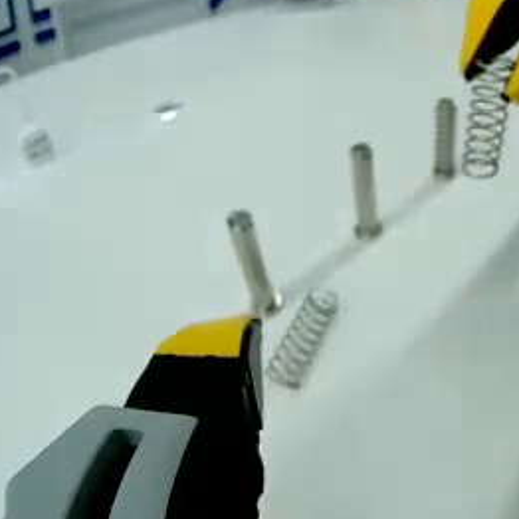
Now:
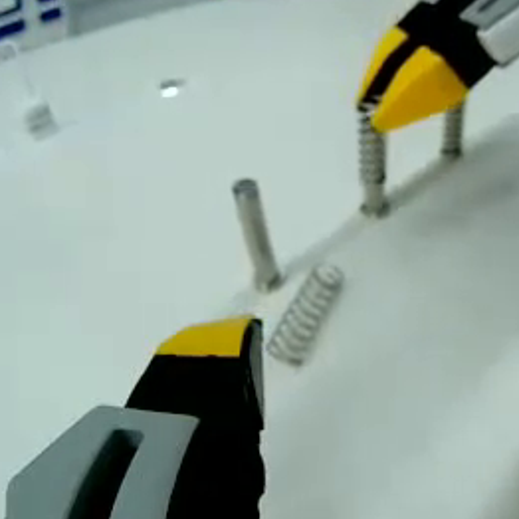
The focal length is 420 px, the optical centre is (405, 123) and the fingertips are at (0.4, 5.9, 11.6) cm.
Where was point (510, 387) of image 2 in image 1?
[508, 400]
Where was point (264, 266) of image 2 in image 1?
[260, 293]
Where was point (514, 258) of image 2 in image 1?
[508, 274]
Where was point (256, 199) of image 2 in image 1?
[251, 229]
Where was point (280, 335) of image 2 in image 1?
[278, 360]
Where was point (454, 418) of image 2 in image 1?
[452, 434]
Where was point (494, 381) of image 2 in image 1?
[492, 395]
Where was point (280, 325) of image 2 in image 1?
[278, 350]
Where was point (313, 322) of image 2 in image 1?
[310, 346]
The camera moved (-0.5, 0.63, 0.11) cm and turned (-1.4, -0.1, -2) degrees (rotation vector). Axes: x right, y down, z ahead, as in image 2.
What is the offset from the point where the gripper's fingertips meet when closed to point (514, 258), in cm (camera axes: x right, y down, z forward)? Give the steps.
Same point in image 1: (508, 274)
Lens distortion: significant, but it mostly cancels in the depth
With the camera's turn undone = (508, 274) rotated by (1.4, 0.1, 2) degrees = (503, 266)
Shift in x = 503 − 514 = -11 px
Pixels from centre = 503 − 405 = 98 px
Depth = (focal length × move right − pixels from centre × move ahead) ÷ shift = (420 × (-0.5) − 98 × 0.11) ÷ (-11) = (-210 − 10.78) ÷ (-11) = -220.78 ÷ (-11) = 20.1 cm
Right of the camera ≈ 5.5 cm
Down from the camera ≈ 6.9 cm
From the fingertips = (right, down, depth) − fingertips = (5.5, 6.9, 20.1) − (0.4, 5.9, 11.6) = (5.1, 1.0, 8.5) cm
Between the fingers? no
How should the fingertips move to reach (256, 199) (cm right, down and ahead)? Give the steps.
Same point in image 1: (251, 229)
Lens distortion: too large to triangulate
Depth ≈ 16.6 cm
Right of the camera ≈ -6.2 cm
Down from the camera ≈ 3.2 cm
From the fingertips = (right, down, depth) − fingertips = (-6.2, 3.2, 16.6) − (0.4, 5.9, 11.6) = (-6.6, -2.7, 5.0) cm
Between the fingers? no
